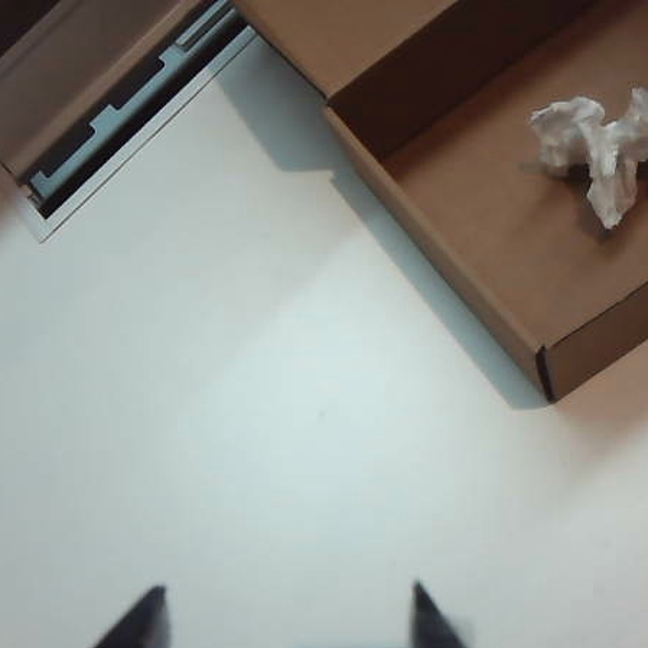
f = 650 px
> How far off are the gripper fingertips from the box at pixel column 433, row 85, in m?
0.338m
